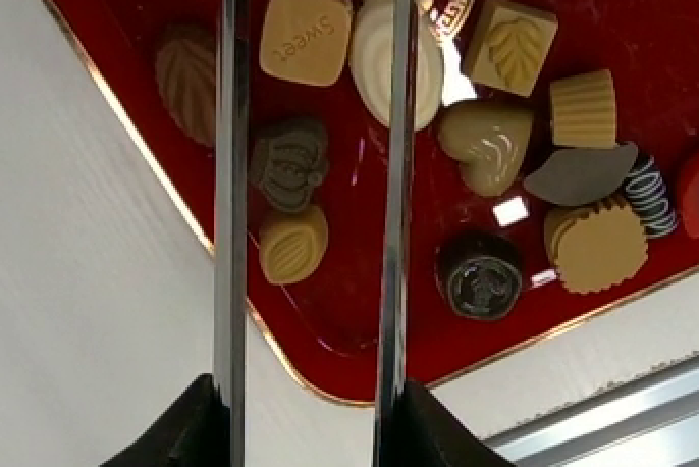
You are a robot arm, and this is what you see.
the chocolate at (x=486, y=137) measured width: 2.6 cm
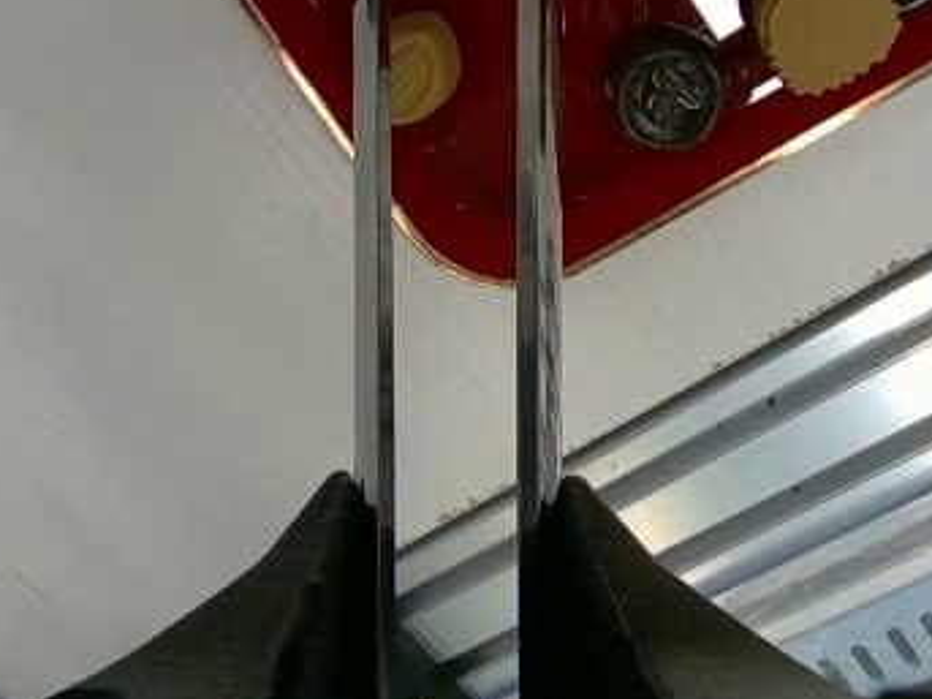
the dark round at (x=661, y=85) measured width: 2.6 cm
